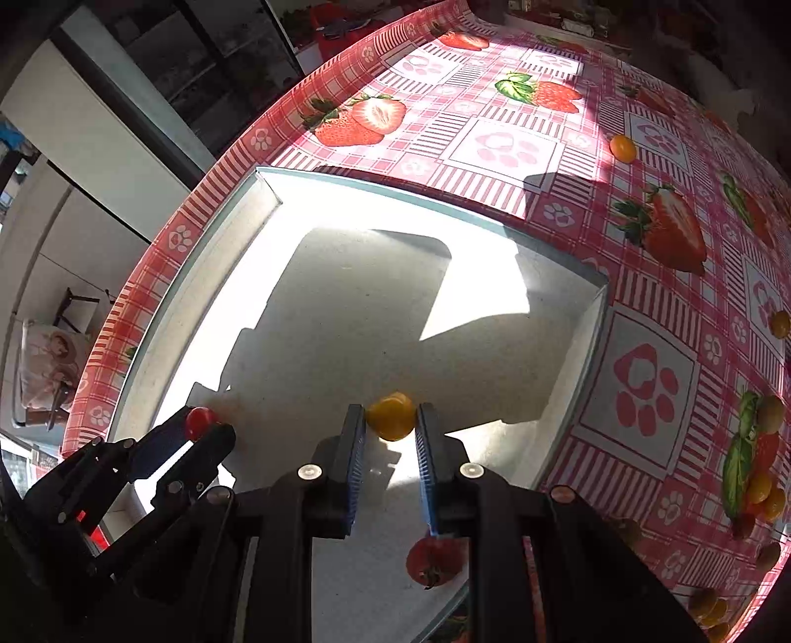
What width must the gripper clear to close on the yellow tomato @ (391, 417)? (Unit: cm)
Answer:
2.0 centimetres
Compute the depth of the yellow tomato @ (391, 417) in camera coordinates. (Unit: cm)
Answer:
11.7 centimetres
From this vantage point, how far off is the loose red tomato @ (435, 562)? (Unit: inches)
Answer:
3.6 inches
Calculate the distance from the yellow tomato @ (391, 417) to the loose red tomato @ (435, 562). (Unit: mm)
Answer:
62 millimetres
